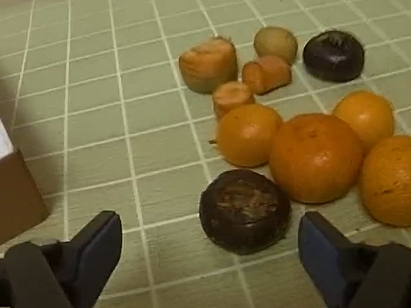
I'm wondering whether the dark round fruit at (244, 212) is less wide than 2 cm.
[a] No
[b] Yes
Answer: a
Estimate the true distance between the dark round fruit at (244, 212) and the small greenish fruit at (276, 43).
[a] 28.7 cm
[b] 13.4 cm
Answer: b
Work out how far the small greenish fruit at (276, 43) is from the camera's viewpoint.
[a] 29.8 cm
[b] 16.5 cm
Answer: a
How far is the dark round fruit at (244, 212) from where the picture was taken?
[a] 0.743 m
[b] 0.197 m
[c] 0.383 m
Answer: b
